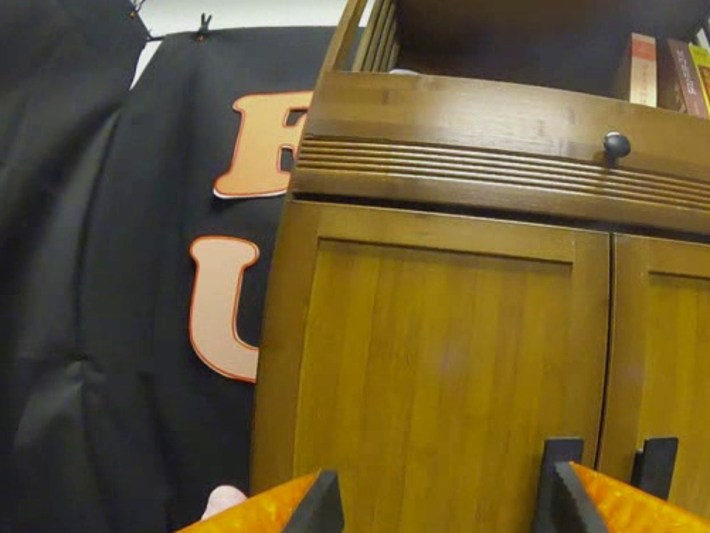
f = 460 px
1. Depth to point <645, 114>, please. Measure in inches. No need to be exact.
The depth is 14 in.
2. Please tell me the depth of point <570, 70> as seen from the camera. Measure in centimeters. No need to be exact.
The camera is 80 cm from point <570, 70>.
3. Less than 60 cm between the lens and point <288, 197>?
yep
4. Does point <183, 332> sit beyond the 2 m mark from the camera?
nope
